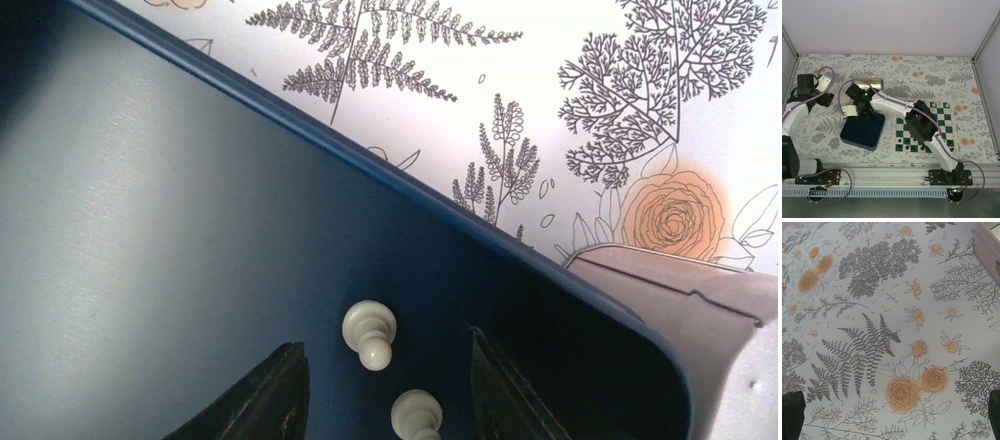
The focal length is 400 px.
- What left/right and up/down correction puts the tray at pixel (182, 183) dead ahead of the jaws? (Unit: centimetres)
- 6.0cm to the left, 3.5cm up
- Quick check: fingertips to the pawn at pixel (369, 331), along the approach axis, how far? (Unit: centimetres)
- 1.1cm
- Tell me the sideways distance I'd have to cover to line up with the pawn at pixel (369, 331). (Unit: centimetres)
- 0.8cm to the left
- Along the gripper's axis, how far is the tray at pixel (182, 183) ahead of the jaws? (Unit: centimetres)
- 2.9cm
